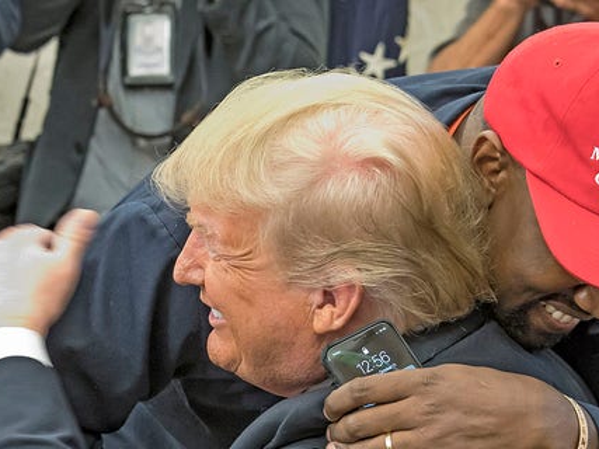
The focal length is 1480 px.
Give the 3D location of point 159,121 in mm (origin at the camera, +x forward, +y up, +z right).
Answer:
(3676, 256, -347)

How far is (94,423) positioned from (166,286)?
21cm

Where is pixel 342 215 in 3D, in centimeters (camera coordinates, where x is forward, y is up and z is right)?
(175, 1, 5)

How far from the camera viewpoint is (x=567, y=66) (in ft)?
5.93

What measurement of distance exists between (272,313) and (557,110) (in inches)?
16.7

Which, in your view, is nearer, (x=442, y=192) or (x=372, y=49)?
(x=442, y=192)

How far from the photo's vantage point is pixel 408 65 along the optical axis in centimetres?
414

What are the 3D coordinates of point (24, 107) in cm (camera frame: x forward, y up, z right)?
(417, 33, -77)

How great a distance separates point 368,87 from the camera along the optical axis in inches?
72.7

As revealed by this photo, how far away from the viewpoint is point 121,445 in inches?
86.3

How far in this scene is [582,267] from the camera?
5.81 feet

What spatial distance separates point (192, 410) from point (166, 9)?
171 centimetres

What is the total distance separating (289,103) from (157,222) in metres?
0.30

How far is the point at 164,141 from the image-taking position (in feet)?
12.0

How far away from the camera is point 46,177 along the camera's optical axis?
3.74 meters

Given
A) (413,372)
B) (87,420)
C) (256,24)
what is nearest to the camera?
(413,372)

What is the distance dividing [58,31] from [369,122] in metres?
2.17

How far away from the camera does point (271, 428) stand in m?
1.79

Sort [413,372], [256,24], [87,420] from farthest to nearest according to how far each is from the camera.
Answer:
[256,24]
[87,420]
[413,372]

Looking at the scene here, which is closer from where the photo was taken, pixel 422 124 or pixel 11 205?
pixel 422 124

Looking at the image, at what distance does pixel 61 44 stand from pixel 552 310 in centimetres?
228

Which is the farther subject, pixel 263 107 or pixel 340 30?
pixel 340 30

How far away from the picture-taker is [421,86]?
7.18 feet
